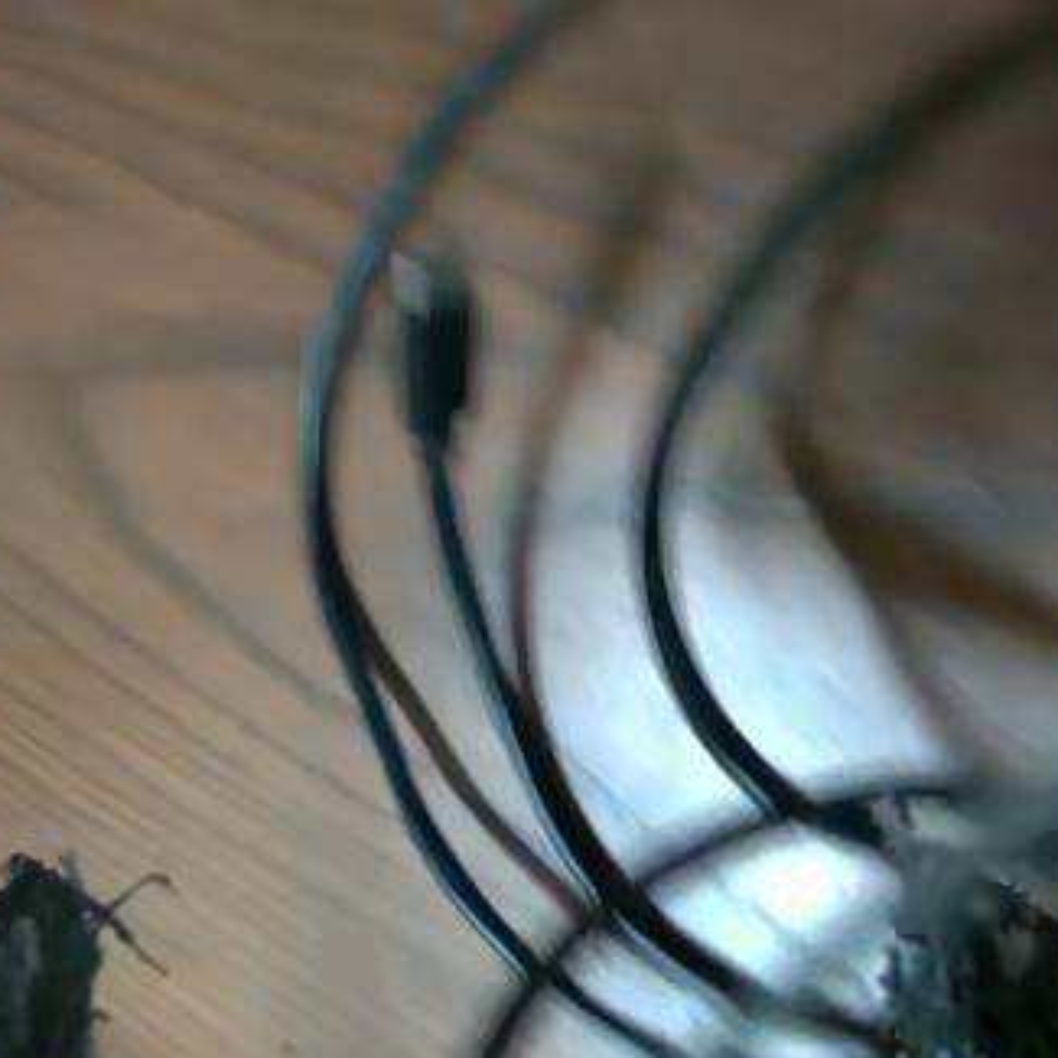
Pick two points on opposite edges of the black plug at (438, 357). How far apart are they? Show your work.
Physical size ≈ 3.0 cm
Opposite edges: (430, 258), (447, 450)
Size in the image = √((447 - 430)² + (450 - 258)²) = 193 px
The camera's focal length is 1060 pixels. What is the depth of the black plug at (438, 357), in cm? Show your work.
Depth = focal length · physical size / size in the image = 1060 · 3.0 / 193 = 16.5 cm
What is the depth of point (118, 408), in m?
0.208
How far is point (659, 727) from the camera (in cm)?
16.4
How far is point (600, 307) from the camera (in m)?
0.155
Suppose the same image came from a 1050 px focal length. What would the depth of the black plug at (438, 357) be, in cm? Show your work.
Depth = focal length · physical size / size in the image = 1050 · 3.0 / 193 = 16.3 cm
